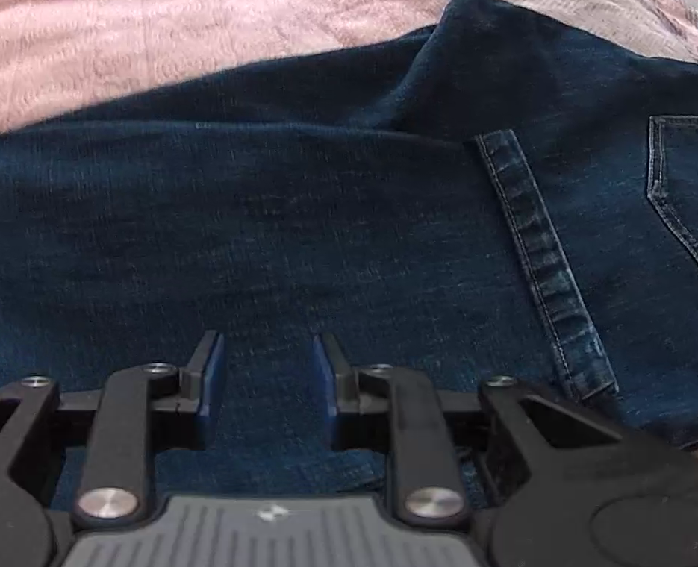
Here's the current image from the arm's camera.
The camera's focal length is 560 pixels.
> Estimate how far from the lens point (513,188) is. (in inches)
10 in
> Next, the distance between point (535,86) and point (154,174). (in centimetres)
20 cm
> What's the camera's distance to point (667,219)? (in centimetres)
27 cm
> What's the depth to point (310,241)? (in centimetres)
22 cm
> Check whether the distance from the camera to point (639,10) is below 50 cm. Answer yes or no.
yes
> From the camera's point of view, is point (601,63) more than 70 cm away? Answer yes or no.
no
